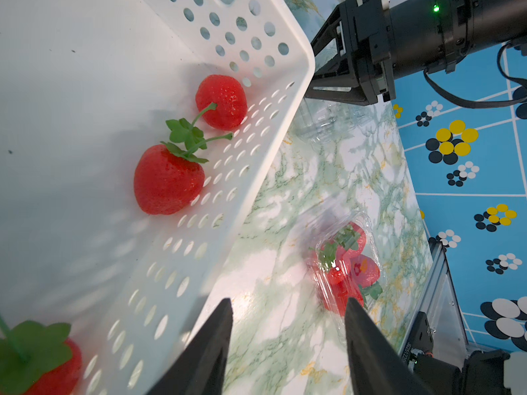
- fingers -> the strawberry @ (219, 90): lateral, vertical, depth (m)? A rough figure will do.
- Should be 0.05 m left, 0.07 m up and 0.12 m forward.
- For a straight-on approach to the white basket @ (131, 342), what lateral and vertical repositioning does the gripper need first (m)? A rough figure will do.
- The move is 0.07 m left and 0.02 m down.
